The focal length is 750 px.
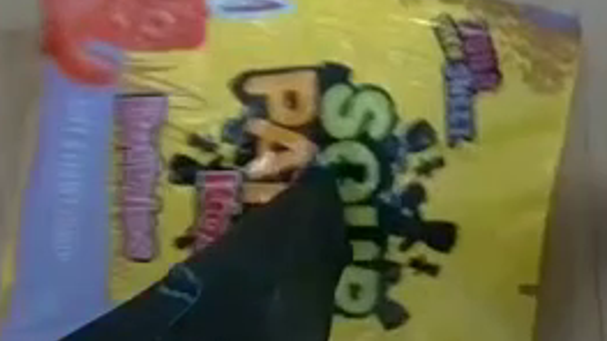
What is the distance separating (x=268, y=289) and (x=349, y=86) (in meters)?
0.04

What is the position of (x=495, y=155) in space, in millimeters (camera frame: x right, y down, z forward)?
(27, -2, 105)

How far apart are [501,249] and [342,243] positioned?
0.89 inches

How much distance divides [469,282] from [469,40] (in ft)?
0.11

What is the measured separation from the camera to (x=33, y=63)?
5.13 inches

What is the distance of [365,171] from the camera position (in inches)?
4.25

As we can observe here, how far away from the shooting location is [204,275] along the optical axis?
3.01 inches

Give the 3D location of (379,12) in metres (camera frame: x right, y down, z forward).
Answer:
(0.011, -0.023, 0.108)

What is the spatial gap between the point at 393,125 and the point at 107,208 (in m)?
0.04

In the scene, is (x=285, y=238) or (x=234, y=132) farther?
(x=234, y=132)

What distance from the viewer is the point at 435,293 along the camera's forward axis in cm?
10.8

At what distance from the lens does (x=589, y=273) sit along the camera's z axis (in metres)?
0.11

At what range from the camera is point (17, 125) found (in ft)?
0.43

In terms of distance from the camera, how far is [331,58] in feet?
0.36

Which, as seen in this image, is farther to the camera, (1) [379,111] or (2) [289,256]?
(1) [379,111]

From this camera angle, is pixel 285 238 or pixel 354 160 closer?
pixel 285 238

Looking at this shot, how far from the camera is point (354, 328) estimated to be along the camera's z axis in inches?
4.35

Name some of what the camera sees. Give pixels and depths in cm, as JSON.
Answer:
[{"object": "yellow packet", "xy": [460, 275], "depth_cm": 10.7}]
